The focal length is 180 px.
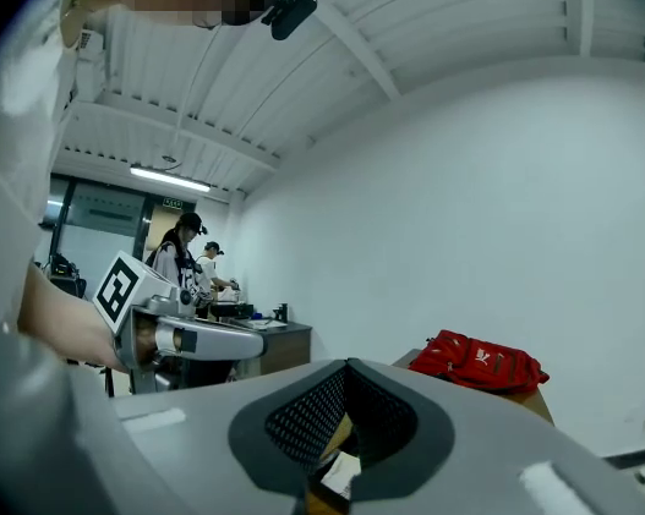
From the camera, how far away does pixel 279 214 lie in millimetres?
2304

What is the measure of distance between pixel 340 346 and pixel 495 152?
5.415 ft

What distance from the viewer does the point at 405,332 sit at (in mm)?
960

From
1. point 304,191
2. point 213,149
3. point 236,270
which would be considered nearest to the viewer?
point 304,191

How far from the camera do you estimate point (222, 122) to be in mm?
1899

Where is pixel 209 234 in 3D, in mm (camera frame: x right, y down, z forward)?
(-2282, -492, 3547)

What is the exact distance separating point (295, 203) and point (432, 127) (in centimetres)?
150.8

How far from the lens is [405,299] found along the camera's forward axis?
39.37 inches

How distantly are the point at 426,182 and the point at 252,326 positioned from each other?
1.683m

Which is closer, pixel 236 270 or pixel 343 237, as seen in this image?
pixel 343 237

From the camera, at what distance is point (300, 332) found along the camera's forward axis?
4.919 feet

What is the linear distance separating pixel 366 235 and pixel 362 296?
0.435 metres

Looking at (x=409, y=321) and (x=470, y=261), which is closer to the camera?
(x=470, y=261)

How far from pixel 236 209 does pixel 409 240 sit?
350.6cm

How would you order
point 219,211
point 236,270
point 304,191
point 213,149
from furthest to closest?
point 219,211 → point 236,270 → point 213,149 → point 304,191

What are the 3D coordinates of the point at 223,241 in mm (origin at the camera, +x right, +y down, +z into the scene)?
(-2033, -344, 3656)

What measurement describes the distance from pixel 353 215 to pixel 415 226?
1.709ft

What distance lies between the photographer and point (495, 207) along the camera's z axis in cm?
69.7

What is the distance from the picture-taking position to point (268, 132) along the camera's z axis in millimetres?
2087

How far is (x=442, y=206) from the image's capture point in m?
0.914

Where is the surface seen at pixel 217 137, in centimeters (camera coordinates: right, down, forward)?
(-133.2, -148.7, 199.7)

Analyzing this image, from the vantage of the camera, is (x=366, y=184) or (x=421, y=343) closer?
(x=421, y=343)

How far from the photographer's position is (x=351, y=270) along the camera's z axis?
133.7 cm
